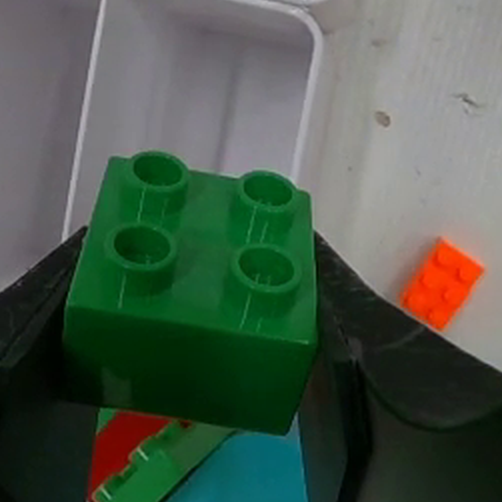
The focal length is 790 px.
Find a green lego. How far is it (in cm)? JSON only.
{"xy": [191, 309], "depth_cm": 10.2}
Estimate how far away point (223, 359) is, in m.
0.103
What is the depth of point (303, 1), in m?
0.185
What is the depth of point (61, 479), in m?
0.112
